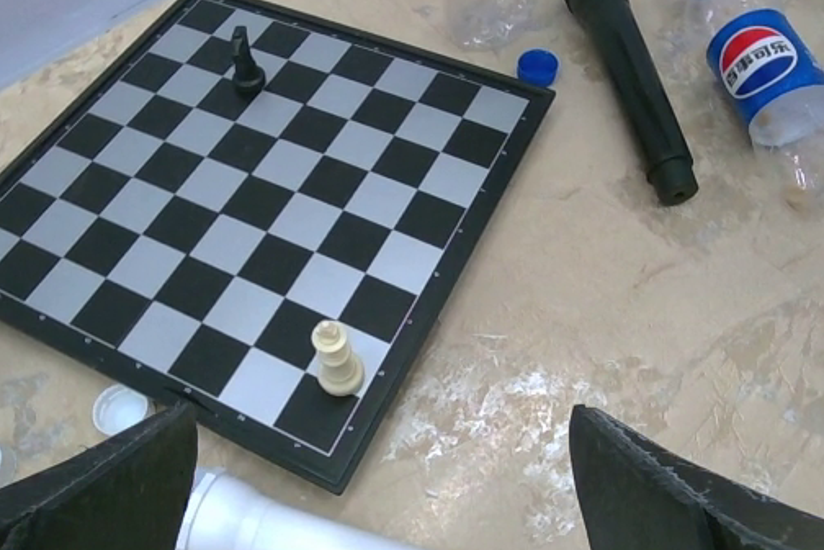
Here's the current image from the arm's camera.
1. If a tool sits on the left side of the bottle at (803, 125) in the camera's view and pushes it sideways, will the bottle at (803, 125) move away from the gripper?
yes
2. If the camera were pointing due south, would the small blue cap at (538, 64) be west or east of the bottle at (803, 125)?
east
